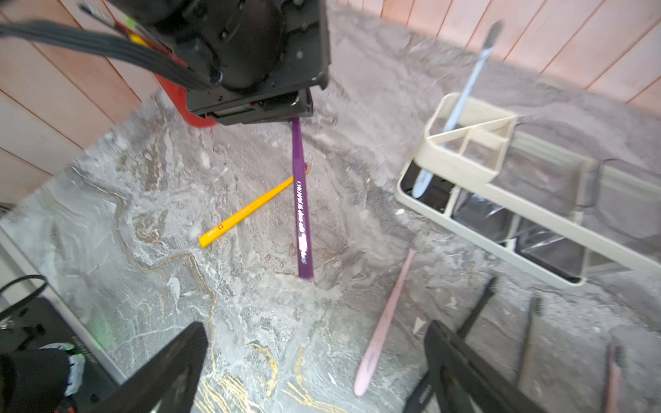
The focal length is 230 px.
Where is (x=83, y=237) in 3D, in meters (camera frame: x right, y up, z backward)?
(-0.327, -0.045, -0.323)

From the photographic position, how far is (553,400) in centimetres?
23.4

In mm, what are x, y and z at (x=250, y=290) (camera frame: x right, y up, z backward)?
(-83, -101, -288)

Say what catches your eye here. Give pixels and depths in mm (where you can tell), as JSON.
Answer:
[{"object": "cream toothbrush holder", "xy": [461, 143], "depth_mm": 241}, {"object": "purple toothbrush", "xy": [300, 207]}, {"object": "pale blue toothbrush", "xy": [457, 108], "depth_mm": 245}, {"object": "pink toothbrush", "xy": [384, 322], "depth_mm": 264}]

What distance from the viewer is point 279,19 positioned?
12.9 cm

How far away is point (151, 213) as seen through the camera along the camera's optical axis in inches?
13.20

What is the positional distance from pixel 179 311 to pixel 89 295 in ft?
0.401

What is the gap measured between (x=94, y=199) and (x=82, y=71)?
215 mm

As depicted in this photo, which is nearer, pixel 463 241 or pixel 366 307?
pixel 366 307

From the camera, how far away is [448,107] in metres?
0.252

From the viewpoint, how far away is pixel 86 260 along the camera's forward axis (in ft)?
1.017

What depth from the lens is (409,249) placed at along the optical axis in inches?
11.72

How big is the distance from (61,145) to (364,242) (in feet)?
1.786

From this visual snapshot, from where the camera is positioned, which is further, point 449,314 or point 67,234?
point 67,234

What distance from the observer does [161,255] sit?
0.309 meters

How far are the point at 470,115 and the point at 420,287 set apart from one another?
193 millimetres

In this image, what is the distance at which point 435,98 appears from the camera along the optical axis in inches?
16.20

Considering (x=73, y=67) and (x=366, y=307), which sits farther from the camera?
(x=73, y=67)
